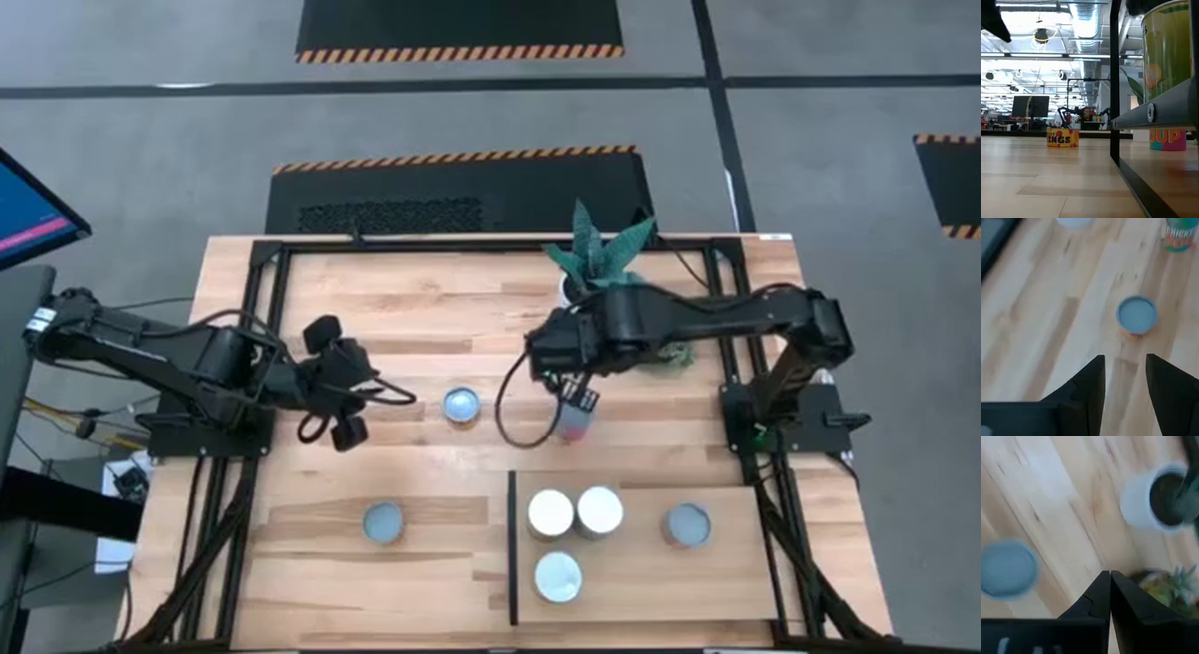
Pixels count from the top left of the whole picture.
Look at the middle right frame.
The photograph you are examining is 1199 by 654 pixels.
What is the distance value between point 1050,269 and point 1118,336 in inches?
8.08

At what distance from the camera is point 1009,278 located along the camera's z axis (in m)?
0.425

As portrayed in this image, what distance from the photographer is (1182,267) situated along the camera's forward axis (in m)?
0.353

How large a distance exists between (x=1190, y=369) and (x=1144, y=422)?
0.347 ft

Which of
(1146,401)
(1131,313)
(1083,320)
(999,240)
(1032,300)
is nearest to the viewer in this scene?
(1146,401)

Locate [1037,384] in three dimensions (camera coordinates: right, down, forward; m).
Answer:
(-0.085, 0.094, 0.326)

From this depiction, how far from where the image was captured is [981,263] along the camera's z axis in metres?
0.438

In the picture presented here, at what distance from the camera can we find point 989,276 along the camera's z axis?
43.7 centimetres

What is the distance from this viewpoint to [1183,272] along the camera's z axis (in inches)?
13.73

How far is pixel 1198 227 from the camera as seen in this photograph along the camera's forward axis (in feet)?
1.246

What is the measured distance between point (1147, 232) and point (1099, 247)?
0.104m

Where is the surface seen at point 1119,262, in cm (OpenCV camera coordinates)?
(6.0, -12.7, 38.5)

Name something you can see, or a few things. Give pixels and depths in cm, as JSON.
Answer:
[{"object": "blue-topped can", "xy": [1137, 314], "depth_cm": 30.5}]

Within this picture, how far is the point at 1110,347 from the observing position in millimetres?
325

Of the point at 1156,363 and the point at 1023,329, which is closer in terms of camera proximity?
the point at 1156,363

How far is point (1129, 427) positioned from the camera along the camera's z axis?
0.899 ft

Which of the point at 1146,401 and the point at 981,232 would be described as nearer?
the point at 1146,401

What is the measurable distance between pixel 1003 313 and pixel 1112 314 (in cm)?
21.2
